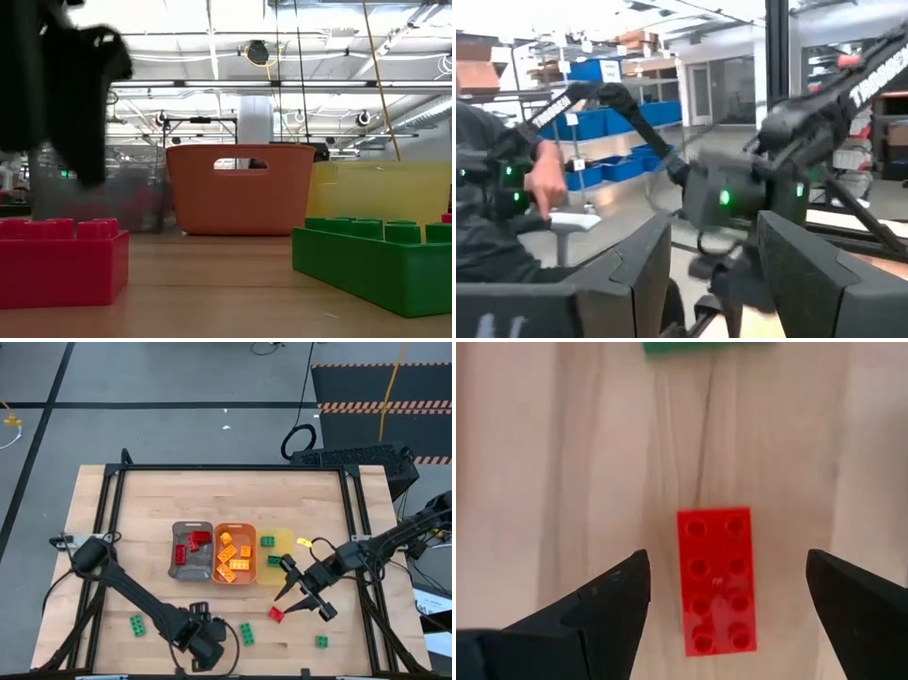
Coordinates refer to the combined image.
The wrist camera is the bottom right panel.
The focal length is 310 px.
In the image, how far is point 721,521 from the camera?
12.3 centimetres

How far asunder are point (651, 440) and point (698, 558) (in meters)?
0.060

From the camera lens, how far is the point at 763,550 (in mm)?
146

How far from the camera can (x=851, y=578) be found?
0.250ft

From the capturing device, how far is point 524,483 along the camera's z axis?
144 mm

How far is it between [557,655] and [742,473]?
0.113 metres

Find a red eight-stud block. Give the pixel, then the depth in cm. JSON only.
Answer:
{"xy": [716, 580], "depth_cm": 12.3}

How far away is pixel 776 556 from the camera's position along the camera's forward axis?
0.146 meters

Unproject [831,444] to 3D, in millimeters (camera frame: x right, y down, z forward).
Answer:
(73, -32, 144)

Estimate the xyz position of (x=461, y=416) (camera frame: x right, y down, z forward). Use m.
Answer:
(-0.099, -0.043, 0.143)

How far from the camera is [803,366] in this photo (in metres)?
0.142

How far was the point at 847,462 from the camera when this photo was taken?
0.145 meters

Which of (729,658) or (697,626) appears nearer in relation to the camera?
(697,626)

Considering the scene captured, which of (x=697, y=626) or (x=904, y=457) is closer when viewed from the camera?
(x=697, y=626)

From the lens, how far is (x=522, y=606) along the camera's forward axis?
0.481 ft

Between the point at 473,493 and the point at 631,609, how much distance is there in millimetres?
107

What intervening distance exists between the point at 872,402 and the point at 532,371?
161 mm
